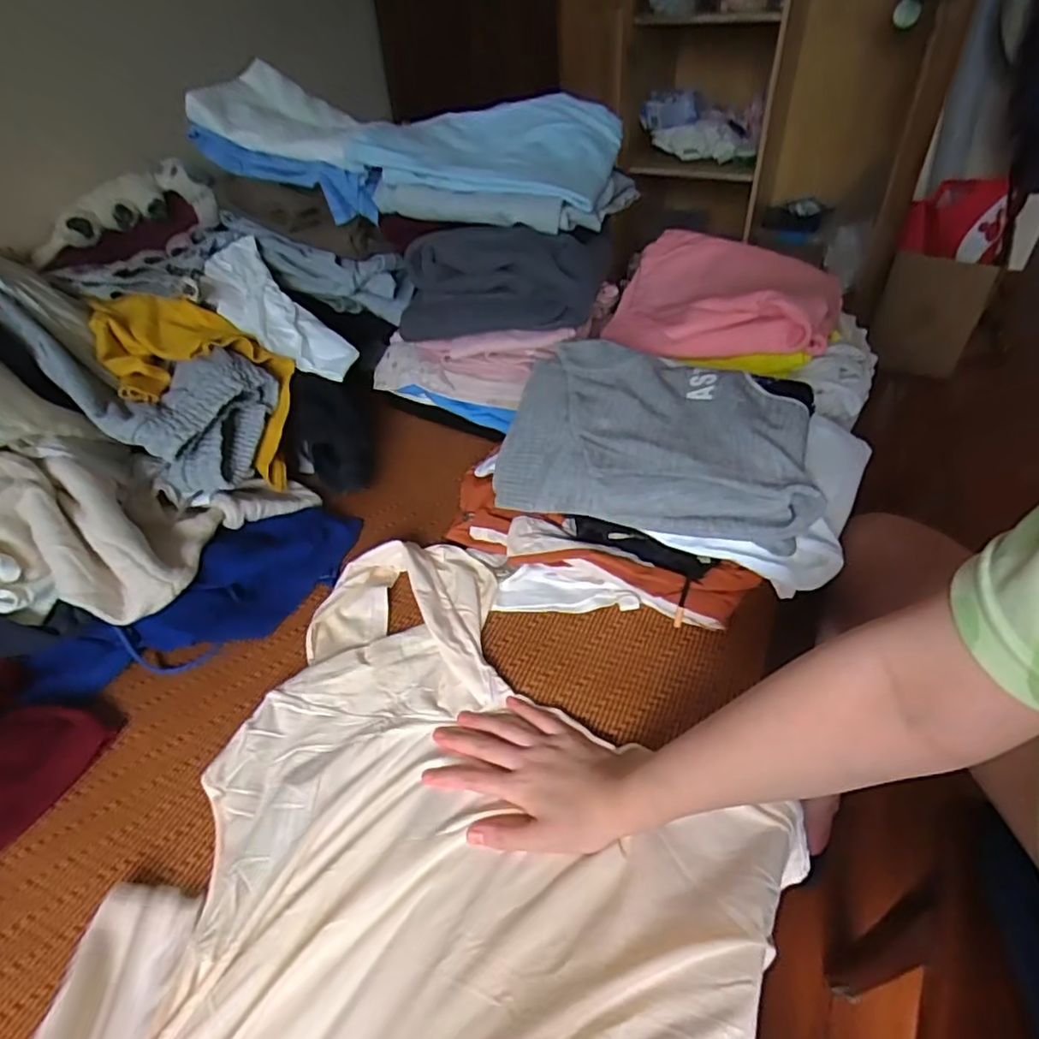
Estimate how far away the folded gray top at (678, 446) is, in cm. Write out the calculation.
Endpoints: (500, 448), (823, 501)
Real span ≈ 31.5 cm
Span in pixels = sqrt((823 - 500)^2 + (501 - 448)^2) = 327 px
Focal length ≈ 630 px
Depth = focal length * real span / span in pixels = 630 * 31.5 / 327 = 60.7 cm
